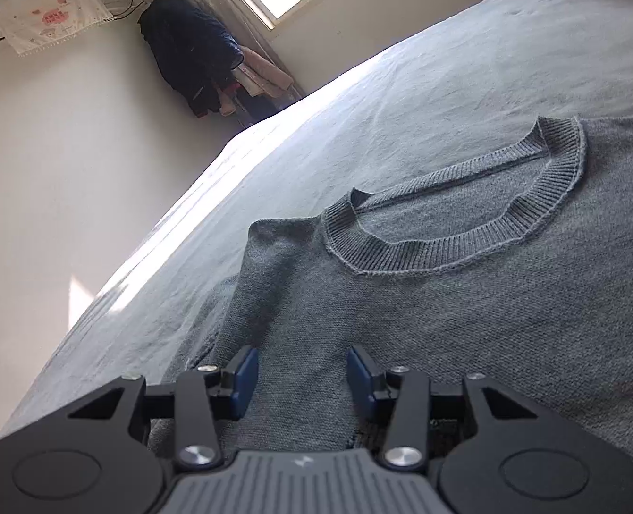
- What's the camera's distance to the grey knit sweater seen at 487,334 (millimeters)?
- 129 millimeters.
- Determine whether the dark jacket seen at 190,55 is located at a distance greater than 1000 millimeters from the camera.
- Yes.
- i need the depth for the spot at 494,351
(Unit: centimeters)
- 12.0 centimeters.
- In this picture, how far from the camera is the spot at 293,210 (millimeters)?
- 390 millimeters.
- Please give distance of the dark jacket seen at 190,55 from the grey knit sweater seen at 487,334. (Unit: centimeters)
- 237.1 centimeters.
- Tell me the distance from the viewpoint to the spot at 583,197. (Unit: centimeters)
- 14.0 centimeters.
